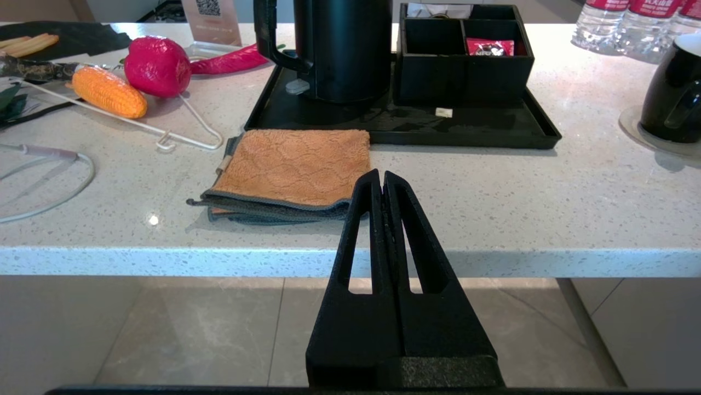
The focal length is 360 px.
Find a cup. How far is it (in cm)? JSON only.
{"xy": [670, 119], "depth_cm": 40.0}
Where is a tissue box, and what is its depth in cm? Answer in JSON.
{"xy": [444, 78], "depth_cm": 46.7}
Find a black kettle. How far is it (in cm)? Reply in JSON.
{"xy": [339, 63], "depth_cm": 44.1}
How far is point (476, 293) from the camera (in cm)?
128.4
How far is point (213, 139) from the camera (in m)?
0.42
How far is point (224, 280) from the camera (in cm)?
130.6
